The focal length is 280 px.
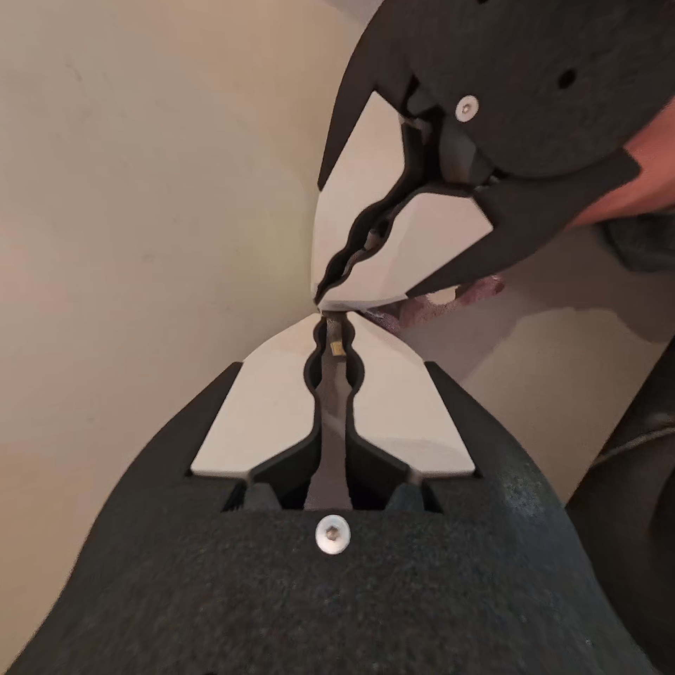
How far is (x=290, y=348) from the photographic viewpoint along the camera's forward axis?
0.330 ft

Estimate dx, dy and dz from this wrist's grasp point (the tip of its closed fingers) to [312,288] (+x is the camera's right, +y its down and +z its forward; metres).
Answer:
(-0.012, -0.017, 0.010)

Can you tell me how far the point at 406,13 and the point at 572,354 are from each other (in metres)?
0.180

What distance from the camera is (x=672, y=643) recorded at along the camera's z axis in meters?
0.135

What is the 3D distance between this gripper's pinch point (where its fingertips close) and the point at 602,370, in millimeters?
162

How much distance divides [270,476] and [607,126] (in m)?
0.116

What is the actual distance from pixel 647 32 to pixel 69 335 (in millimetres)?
248

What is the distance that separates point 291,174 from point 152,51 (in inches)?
4.57

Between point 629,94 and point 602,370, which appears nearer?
point 629,94

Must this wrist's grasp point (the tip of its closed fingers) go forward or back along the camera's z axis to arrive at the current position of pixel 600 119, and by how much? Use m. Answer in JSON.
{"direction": "back", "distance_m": 0.074}

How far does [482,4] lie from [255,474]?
0.423 feet

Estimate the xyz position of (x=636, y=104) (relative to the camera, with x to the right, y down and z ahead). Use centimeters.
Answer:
(6.9, -5.3, 6.5)

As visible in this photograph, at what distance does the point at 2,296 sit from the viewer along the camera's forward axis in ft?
0.526

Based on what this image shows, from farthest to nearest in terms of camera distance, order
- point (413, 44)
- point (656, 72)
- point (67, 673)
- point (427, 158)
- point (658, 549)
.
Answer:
point (658, 549), point (427, 158), point (413, 44), point (656, 72), point (67, 673)

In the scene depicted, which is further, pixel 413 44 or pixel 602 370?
pixel 602 370

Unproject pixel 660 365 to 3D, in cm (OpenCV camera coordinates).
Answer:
(20.1, 1.7, 17.6)

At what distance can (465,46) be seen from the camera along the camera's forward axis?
7.8 cm

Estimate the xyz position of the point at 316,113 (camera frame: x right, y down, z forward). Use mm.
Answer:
(-13, -138, 175)

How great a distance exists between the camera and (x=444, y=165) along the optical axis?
0.371 feet

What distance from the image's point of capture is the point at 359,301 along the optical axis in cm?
13.6

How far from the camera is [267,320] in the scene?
0.539 feet

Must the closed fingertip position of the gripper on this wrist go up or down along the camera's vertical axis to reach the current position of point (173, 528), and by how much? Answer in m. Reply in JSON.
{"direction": "down", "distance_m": 0.046}

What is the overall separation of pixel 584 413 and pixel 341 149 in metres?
0.192

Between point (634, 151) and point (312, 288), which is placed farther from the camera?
point (312, 288)

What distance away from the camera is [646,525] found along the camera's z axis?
0.146 metres

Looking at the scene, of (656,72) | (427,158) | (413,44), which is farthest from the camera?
(427,158)

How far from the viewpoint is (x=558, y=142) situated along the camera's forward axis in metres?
0.074
